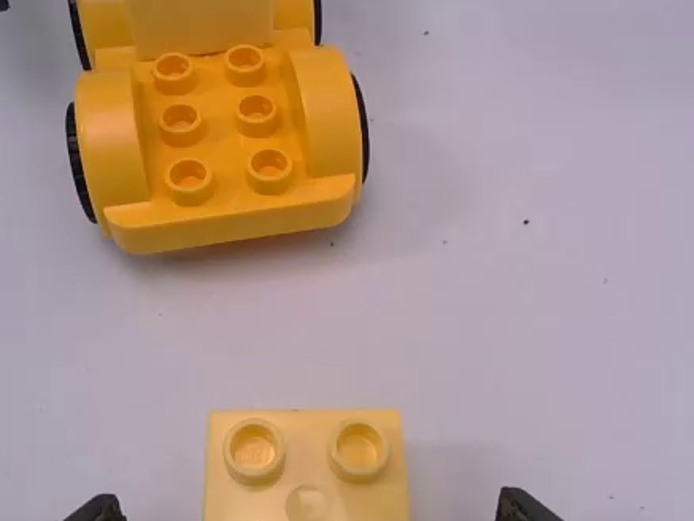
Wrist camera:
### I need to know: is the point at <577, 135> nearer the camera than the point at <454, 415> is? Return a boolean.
False

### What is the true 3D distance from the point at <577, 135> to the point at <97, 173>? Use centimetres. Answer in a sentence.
distance from the point at <577, 135> to the point at <97, 173> is roughly 12.2 centimetres

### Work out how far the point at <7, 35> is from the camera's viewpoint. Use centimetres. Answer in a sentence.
The distance between the lens and the point at <7, 35> is 17.7 centimetres.

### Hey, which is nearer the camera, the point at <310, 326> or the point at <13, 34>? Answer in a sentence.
Of the point at <310, 326> and the point at <13, 34>, the one in front from the camera's view is the point at <310, 326>.

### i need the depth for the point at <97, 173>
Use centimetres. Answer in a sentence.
The point at <97, 173> appears at a camera distance of 11.8 centimetres.

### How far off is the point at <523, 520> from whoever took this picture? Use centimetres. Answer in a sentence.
The point at <523, 520> appears at a camera distance of 8.1 centimetres.

